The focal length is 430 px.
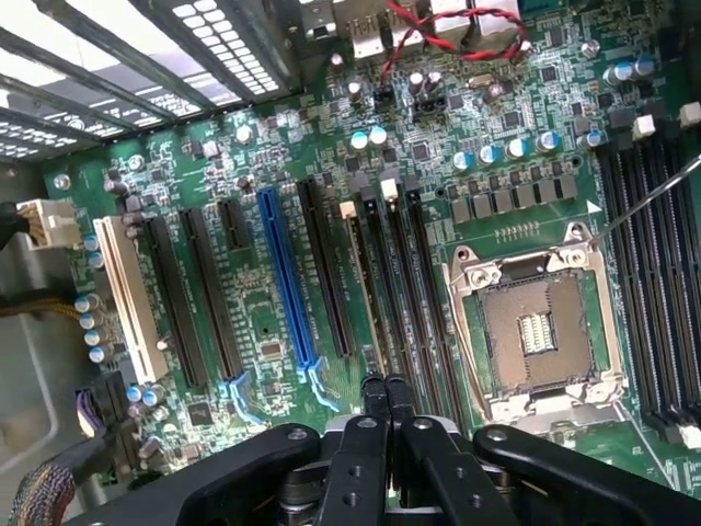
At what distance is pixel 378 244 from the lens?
0.699 feet

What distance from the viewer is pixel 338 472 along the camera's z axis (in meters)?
0.09

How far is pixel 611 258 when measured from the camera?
0.692 feet

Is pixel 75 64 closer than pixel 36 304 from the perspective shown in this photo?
Yes

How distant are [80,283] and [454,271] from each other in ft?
0.65

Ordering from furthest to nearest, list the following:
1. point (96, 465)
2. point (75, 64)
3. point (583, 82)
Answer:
point (583, 82) → point (96, 465) → point (75, 64)

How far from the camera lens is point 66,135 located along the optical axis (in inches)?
7.75

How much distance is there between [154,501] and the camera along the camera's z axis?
0.08m

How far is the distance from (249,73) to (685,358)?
0.794 ft

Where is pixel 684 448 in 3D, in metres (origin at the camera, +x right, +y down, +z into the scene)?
(0.171, 0.093, 0.219)

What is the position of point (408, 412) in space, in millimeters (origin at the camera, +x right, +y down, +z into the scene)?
(17, 42, 126)

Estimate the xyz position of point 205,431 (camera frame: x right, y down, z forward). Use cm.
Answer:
(-7.9, 8.9, 23.5)

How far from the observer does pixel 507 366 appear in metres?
0.22

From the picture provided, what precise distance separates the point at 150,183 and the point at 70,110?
0.05 meters

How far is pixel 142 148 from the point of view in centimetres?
22.0

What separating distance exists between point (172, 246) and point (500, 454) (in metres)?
0.19

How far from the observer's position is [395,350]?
22.0 cm

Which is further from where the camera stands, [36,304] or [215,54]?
[36,304]

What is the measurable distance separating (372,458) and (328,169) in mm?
154

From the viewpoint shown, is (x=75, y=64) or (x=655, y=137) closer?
(x=75, y=64)

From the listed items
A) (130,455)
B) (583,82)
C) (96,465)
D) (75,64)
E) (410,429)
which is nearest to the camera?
(410,429)

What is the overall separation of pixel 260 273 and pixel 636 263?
0.19 metres

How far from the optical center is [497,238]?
213 mm
